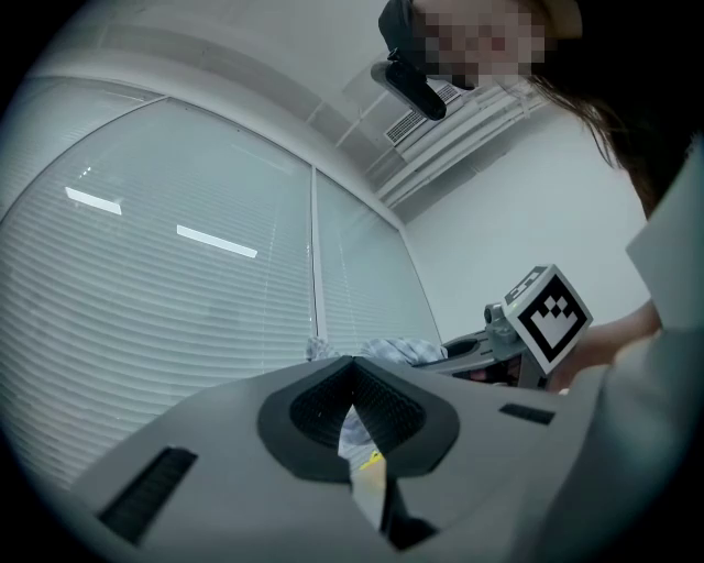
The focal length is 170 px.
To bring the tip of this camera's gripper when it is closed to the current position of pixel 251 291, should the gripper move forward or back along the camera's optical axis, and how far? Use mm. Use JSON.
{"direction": "forward", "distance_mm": 307}

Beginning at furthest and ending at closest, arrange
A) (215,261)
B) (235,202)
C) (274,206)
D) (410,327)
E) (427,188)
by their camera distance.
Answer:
1. (427,188)
2. (410,327)
3. (274,206)
4. (235,202)
5. (215,261)

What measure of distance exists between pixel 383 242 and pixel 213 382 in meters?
1.252

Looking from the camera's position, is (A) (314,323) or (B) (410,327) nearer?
(A) (314,323)

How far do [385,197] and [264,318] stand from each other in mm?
2044

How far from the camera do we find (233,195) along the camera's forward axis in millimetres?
494

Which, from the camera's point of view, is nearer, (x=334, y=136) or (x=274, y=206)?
(x=274, y=206)

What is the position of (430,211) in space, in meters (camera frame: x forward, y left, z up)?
(1.876, -0.982, 0.857)

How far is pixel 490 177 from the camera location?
4.644 feet

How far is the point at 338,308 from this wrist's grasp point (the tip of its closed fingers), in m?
0.509

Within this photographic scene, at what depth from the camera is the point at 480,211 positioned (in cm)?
140.8

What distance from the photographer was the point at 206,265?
349mm

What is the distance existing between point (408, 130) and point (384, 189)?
73.0cm

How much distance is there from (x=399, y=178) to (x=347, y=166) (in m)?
0.630

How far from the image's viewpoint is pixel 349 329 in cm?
60.2

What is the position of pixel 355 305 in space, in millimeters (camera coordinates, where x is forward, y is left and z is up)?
(692, -16, -106)

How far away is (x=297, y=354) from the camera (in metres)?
0.430

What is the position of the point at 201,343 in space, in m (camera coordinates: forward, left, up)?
(0.276, 0.328, -0.139)

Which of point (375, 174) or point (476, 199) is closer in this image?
point (476, 199)

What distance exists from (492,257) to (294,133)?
2.031 meters

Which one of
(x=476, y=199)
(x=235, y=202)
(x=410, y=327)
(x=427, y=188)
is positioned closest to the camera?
(x=235, y=202)

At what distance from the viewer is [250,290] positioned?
416 millimetres

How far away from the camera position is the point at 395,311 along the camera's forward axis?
2.945 ft

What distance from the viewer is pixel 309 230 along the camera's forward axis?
0.708m

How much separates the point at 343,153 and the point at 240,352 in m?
2.428

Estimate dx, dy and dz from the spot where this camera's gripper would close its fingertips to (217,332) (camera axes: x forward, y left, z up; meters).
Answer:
(0.202, 0.318, -0.068)

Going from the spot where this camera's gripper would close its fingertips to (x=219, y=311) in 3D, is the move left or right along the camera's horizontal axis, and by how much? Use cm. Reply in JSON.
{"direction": "left", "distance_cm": 32.6}
